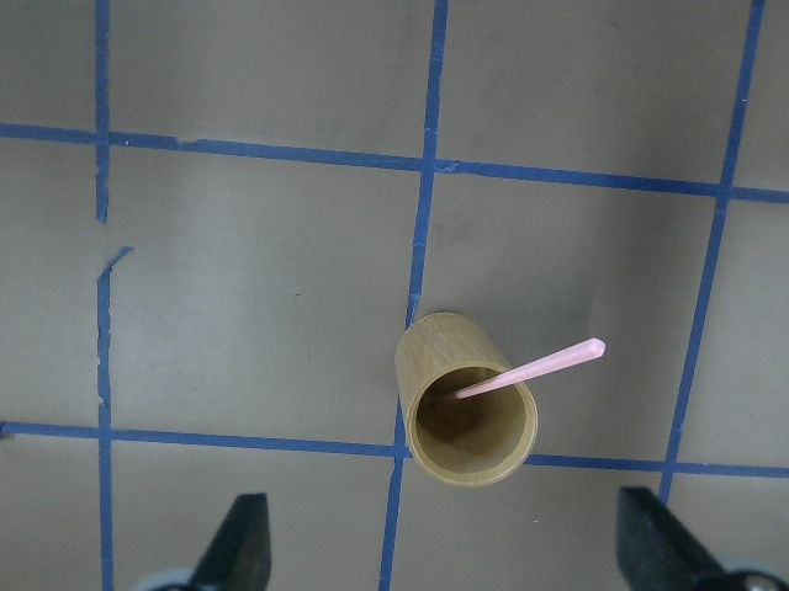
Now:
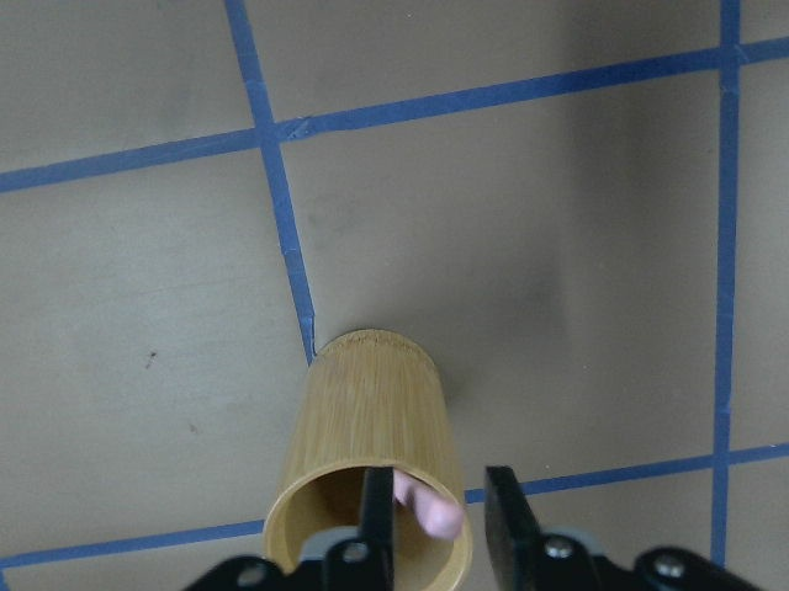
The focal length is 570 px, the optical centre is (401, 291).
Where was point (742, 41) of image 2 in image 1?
[733, 184]
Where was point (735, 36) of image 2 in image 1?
[729, 180]
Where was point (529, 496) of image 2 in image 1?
[531, 466]
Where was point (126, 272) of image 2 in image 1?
[302, 231]
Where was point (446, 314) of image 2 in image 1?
[510, 314]
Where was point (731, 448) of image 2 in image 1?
[677, 460]
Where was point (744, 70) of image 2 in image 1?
[731, 202]
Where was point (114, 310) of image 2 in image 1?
[283, 256]
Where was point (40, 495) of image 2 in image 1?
[169, 383]
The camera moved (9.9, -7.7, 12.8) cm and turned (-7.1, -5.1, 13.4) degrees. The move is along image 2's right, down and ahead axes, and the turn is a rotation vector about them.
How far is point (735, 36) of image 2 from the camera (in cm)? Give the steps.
In image 1: (729, 180)
Lens distortion: small
With the camera's turn undone = (729, 180) rotated by (7.1, 5.1, -13.4) degrees = (768, 8)
Parallax in x = 768 - 735 = 33 px
Pixels from centre = 768 - 401 = 367 px
Depth = (focal length * move right - pixels from centre * move ahead) / parallax = (570 * 9.9 - 367 * 12.8) / 33 = (5643 - 4697.6) / 33 = 945.4 / 33 = 28.6 cm
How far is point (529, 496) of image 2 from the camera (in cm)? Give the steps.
In image 1: (531, 466)
Lens distortion: small
With the camera's turn undone = (531, 466) rotated by (7.1, 5.1, -13.4) degrees = (610, 355)
Parallax in y = 355 - 496 = -141 px
Pixels from centre = 355 - 291 = 64 px
Depth = (focal length * move down - pixels from centre * move ahead) / parallax = (570 * (-7.7) - 64 * 12.8) / (-141) = (-4389 - 819.2) / (-141) = -5208.2 / (-141) = 36.9 cm
